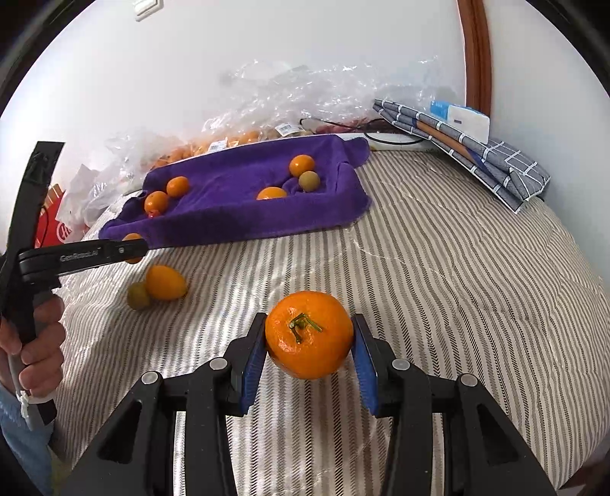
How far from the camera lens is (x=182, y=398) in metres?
0.062

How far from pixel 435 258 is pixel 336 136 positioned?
0.250 m

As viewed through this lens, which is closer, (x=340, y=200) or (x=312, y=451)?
(x=312, y=451)

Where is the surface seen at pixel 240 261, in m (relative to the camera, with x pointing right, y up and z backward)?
(-0.063, -0.002, -0.210)

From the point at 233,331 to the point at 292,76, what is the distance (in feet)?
1.723

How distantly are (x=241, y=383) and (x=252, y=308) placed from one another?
0.103 metres

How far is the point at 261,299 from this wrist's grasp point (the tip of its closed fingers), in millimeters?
61

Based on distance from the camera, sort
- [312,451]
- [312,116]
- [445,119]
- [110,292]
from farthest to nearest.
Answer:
[312,116] > [445,119] > [110,292] > [312,451]

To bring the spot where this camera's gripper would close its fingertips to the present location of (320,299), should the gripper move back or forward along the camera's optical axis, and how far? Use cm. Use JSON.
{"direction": "back", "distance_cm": 2.2}

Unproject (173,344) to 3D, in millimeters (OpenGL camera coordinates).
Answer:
(-105, -66, -152)

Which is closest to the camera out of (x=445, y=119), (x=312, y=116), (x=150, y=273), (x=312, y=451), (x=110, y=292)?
(x=312, y=451)

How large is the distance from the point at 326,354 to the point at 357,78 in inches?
20.06

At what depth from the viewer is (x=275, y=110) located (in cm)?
43.1

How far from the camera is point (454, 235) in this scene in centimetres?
19.8

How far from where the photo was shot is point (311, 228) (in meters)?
0.221

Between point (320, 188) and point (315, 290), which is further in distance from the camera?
point (320, 188)

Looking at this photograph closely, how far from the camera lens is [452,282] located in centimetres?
16.2

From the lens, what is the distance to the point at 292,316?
0.101 metres

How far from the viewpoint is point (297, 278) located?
0.187 meters

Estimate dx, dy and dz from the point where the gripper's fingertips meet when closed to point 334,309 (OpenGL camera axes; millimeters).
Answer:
(10, 14, 24)

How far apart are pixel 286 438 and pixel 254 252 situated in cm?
16.1

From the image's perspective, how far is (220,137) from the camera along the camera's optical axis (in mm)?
448

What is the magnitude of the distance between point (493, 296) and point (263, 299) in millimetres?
186

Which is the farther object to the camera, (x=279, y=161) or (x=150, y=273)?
(x=279, y=161)

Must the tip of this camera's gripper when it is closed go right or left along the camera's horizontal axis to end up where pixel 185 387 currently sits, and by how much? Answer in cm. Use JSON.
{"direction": "left", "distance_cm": 4.5}

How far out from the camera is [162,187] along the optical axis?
34.9 cm

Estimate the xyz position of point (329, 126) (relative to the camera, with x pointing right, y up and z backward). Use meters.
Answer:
(0.040, 0.263, -0.413)
